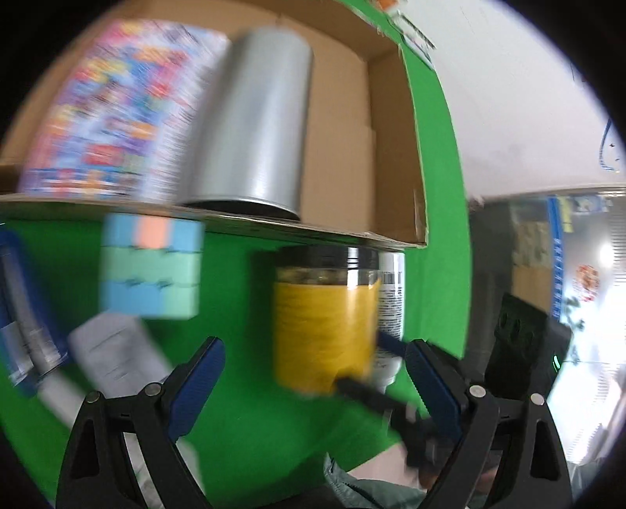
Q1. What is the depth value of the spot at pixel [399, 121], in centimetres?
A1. ~23.1 centimetres

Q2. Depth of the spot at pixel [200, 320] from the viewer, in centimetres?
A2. ~16.1 centimetres

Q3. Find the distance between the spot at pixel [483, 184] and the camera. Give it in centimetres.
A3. ~147.4 centimetres

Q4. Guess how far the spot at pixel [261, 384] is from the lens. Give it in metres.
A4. ~0.188 metres

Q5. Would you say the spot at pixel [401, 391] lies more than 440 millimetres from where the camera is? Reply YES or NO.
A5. NO

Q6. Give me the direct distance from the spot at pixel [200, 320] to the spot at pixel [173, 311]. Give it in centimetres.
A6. ~5.5 centimetres

